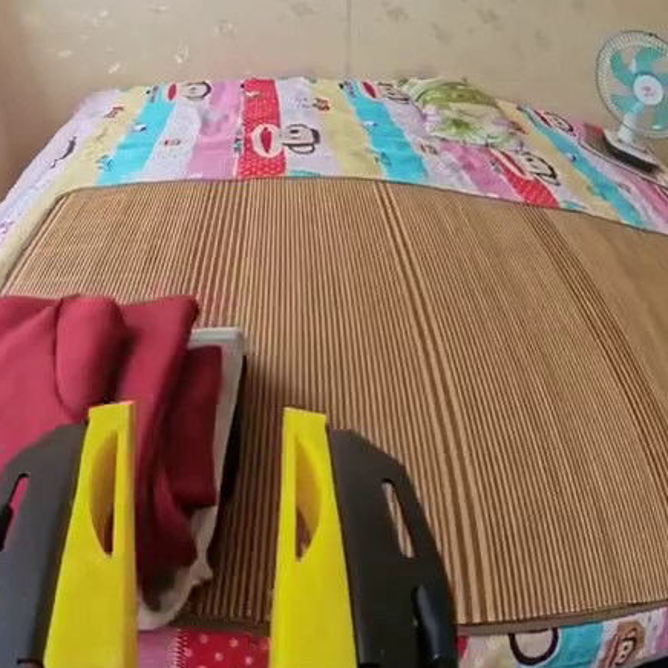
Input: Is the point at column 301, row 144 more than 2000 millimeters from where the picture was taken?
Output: nope
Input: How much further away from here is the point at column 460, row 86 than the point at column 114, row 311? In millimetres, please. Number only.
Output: 965
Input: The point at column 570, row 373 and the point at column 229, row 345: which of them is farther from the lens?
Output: point at column 570, row 373
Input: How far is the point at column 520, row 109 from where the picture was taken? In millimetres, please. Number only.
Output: 1449
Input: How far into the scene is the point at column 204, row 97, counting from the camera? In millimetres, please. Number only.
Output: 1228
